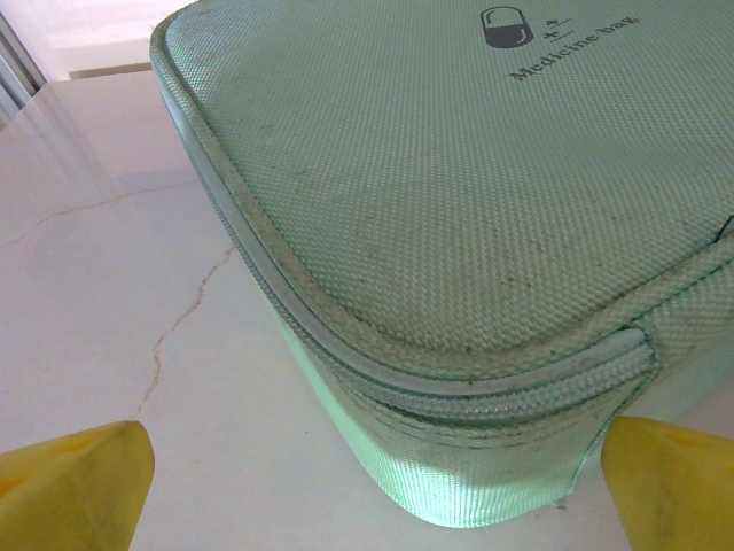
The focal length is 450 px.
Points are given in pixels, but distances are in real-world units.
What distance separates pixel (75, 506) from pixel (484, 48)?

Roughly 17 cm.

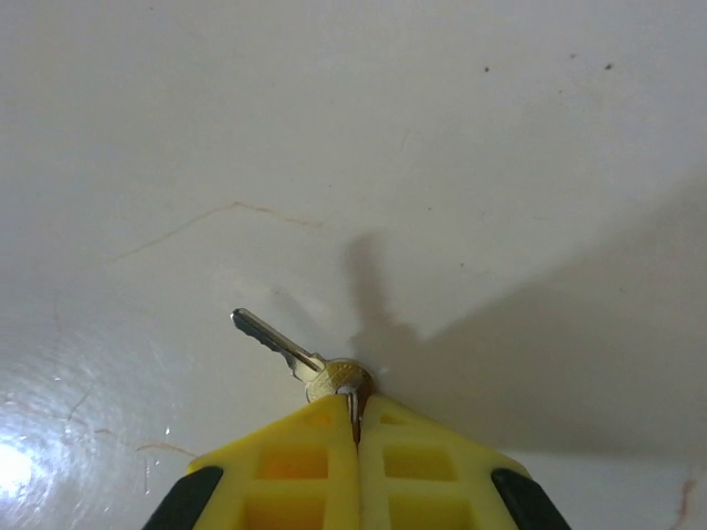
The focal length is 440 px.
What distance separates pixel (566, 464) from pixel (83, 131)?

Roughly 13 cm.

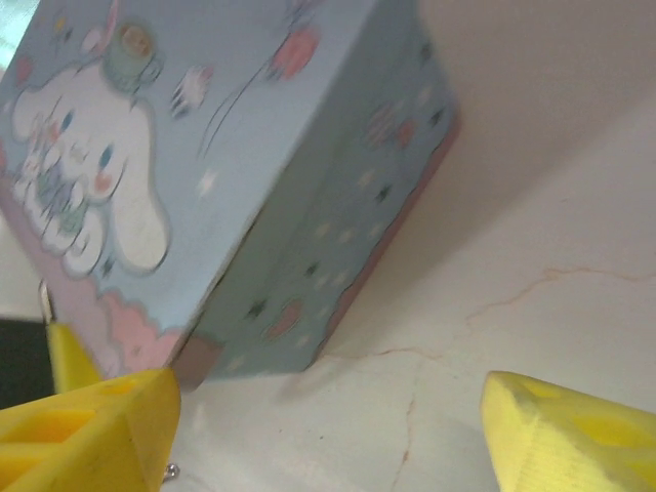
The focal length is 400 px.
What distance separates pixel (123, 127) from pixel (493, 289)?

Roughly 13 cm.

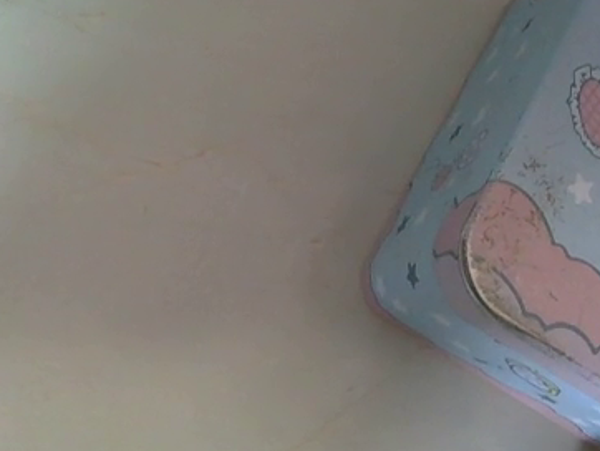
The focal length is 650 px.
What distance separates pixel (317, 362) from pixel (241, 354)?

Roughly 2 cm.

